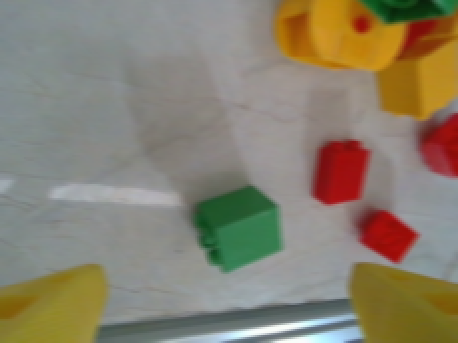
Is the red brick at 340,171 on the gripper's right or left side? right
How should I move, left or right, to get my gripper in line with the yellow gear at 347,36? Right, as far as I can tell.
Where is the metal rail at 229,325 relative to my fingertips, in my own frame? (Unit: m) To get to the metal rail at 229,325: 0.00 meters to the right, 0.13 meters down and 0.08 meters forward.
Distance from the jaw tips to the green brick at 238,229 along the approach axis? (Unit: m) Around 0.05 meters forward.
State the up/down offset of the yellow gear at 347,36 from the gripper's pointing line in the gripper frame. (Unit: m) Move 0.07 meters up.
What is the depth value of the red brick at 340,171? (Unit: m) Its depth is about 0.19 meters.
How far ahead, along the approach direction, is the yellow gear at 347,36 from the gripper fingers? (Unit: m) I'd say 0.08 meters.
